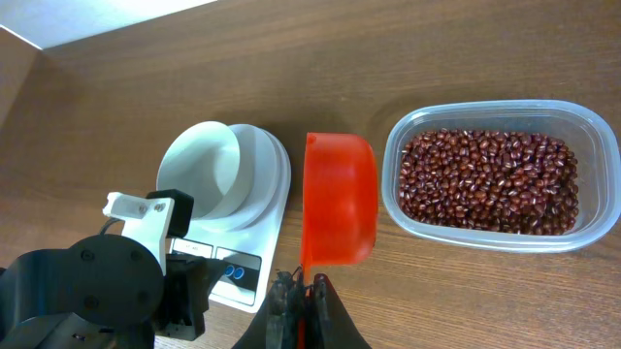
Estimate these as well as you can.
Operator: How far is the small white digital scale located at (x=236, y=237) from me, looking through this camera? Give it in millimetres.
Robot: 380 mm from the camera.
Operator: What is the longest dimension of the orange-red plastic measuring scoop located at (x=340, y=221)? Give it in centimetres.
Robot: around 4.2 cm
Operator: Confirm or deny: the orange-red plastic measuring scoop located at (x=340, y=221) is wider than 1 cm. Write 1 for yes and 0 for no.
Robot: 1
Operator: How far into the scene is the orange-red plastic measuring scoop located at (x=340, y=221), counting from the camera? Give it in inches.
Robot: Approximately 3.7 in.
